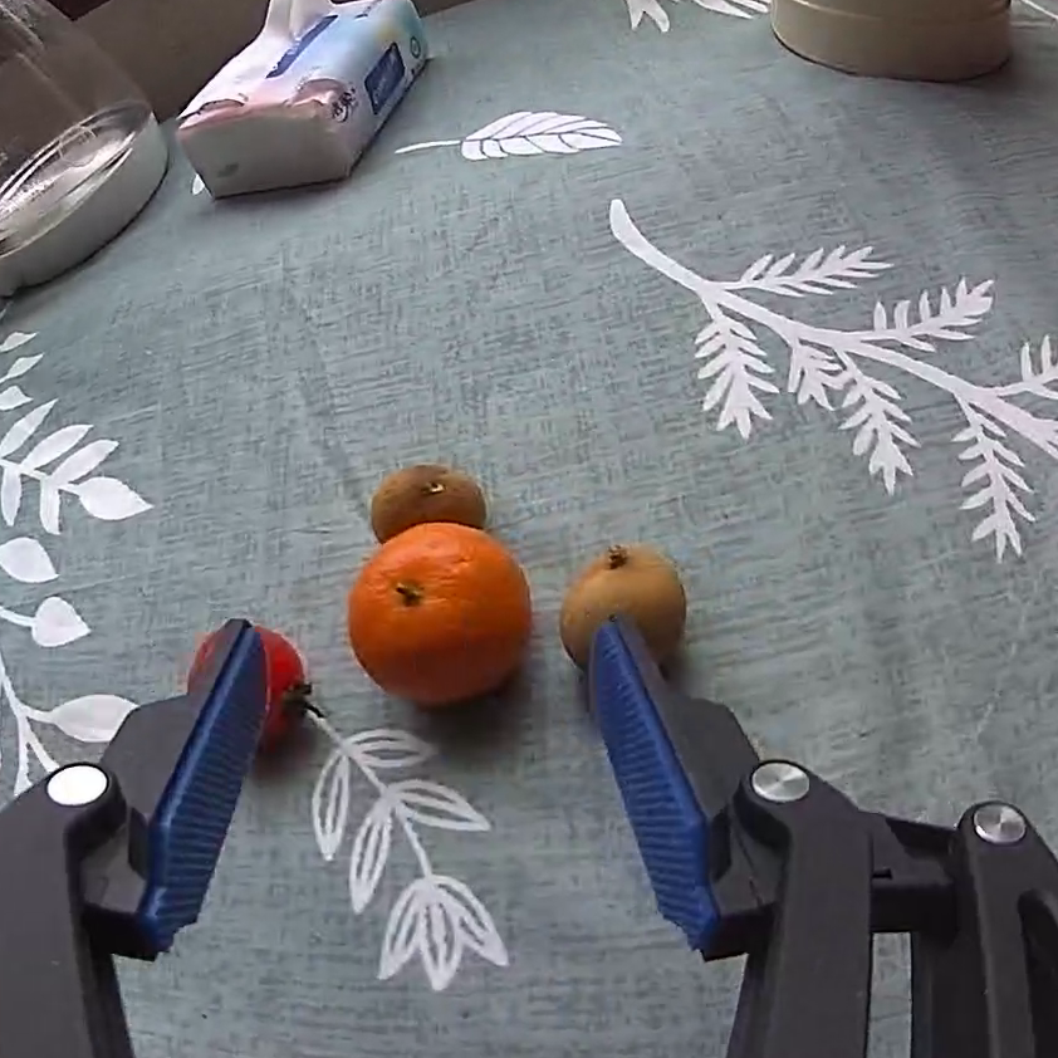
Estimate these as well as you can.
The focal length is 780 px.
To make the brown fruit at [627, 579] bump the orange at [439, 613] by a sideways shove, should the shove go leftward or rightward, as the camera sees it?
Leftward.
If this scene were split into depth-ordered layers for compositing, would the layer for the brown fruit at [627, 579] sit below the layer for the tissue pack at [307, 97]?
No.
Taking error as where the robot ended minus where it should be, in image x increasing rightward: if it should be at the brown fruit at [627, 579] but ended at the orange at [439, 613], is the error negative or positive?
Negative.
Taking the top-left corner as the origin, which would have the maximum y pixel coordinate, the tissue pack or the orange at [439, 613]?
The orange.
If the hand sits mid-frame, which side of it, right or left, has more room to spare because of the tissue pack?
Right.
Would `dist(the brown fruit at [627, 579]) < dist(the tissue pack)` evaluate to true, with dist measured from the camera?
Yes.
